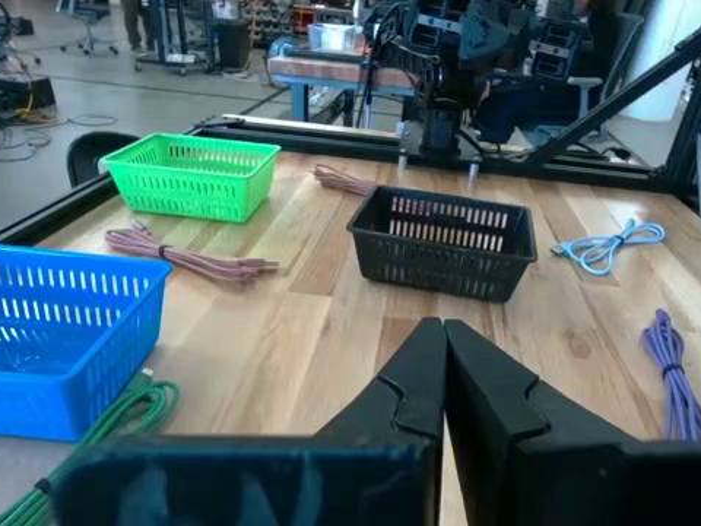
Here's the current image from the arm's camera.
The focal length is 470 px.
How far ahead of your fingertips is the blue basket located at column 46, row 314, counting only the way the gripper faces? 7.9 inches more.
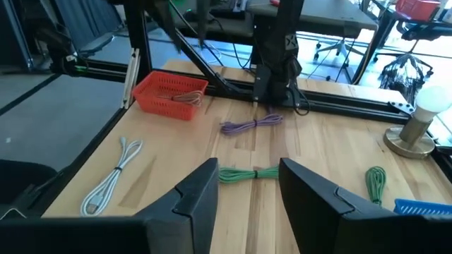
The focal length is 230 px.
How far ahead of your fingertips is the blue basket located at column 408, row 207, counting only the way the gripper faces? 7.7 inches more.
